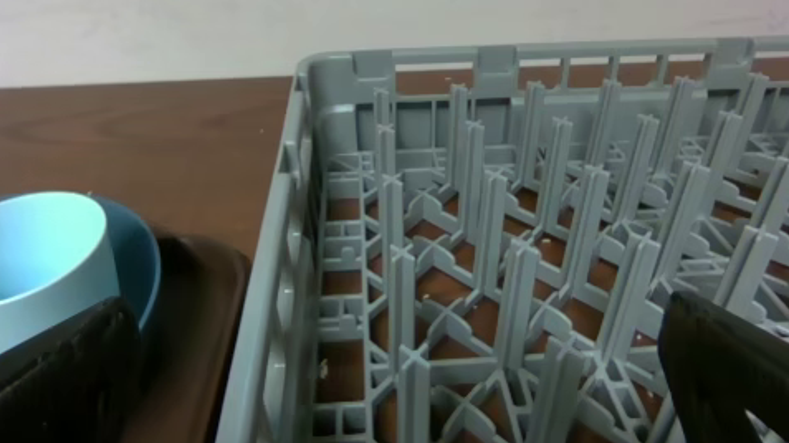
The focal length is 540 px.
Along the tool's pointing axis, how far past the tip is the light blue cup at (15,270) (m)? Around 0.145 m to go.
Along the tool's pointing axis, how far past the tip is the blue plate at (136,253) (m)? Around 0.175 m to go.
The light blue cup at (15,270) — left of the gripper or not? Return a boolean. True
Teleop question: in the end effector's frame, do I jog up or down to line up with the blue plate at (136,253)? You'd move down.
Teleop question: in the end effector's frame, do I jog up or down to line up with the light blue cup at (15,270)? Shift down.
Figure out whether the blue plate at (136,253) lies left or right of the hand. Easy: left.
